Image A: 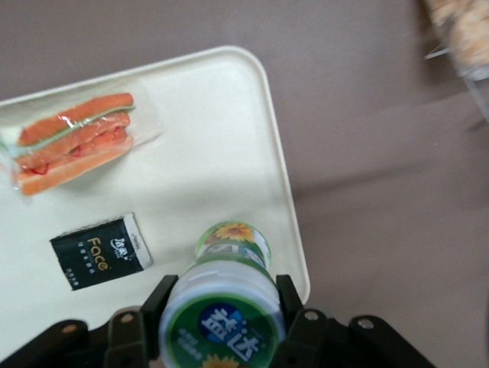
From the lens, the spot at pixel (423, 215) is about 29.7 cm away.
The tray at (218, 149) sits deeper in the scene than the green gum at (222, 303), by 16.6 cm.
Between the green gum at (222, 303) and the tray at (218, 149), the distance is 18.5 cm.
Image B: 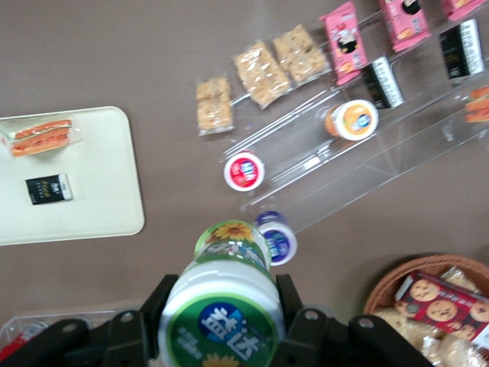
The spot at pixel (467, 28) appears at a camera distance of 40.8 cm.
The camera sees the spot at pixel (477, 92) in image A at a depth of 27.3 cm.
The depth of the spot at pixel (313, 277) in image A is 30.9 cm.
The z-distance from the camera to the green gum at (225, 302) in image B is 11.4 cm.
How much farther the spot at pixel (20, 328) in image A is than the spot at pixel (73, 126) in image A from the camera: 10.4 cm.
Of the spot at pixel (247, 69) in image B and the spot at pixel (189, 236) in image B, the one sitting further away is the spot at pixel (189, 236) in image B.
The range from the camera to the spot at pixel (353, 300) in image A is 31.5 cm.
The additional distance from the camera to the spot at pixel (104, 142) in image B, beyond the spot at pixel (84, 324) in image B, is 49.5 cm.
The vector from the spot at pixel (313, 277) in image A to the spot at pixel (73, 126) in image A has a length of 25.9 cm.
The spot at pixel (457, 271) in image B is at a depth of 57.8 cm.
